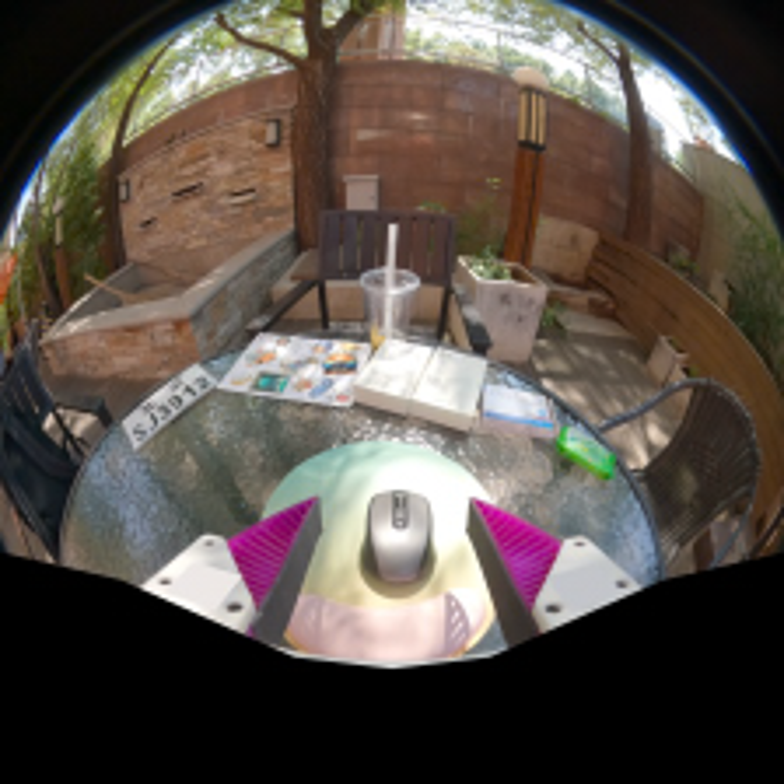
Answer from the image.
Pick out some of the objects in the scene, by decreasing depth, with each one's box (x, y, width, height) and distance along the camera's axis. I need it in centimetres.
1. white stone planter: [455, 259, 95, 105]; 151.6 cm
2. dark slatted chair: [252, 210, 238, 144]; 99.1 cm
3. clear plastic cup: [360, 270, 60, 80]; 43.9 cm
4. sticker sheet: [217, 332, 154, 74]; 43.9 cm
5. white license plate: [122, 364, 95, 88]; 40.8 cm
6. white open book: [354, 340, 132, 90]; 39.4 cm
7. green plastic pack: [556, 427, 60, 53]; 33.0 cm
8. gray computer mouse: [368, 490, 62, 94]; 23.2 cm
9. round pastel mouse pad: [262, 441, 232, 221]; 18.7 cm

